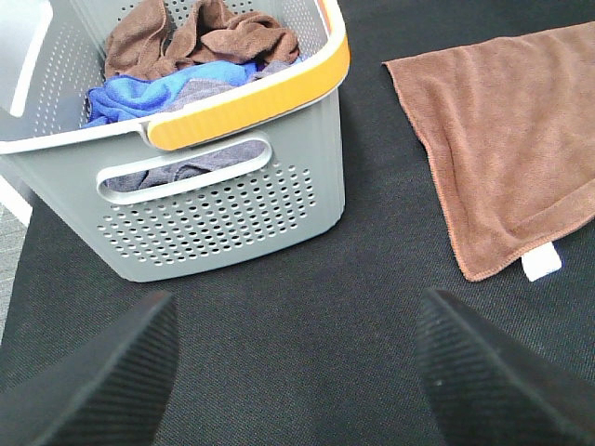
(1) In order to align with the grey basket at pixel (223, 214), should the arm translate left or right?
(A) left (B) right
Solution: A
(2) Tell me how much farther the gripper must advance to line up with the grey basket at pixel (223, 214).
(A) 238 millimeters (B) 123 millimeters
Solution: A
